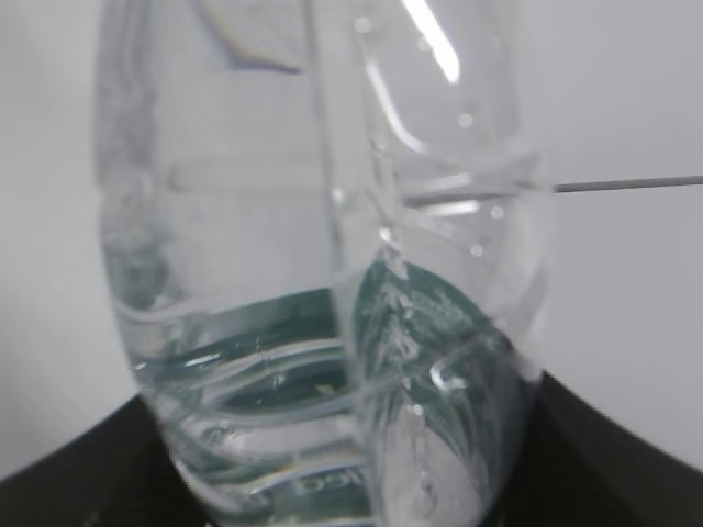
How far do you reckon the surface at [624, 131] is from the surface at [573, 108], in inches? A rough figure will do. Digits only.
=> 1
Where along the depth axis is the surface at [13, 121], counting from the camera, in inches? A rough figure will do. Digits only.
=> 9
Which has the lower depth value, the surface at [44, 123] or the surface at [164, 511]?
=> surface at [164, 511]
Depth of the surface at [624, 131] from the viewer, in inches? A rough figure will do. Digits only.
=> 11
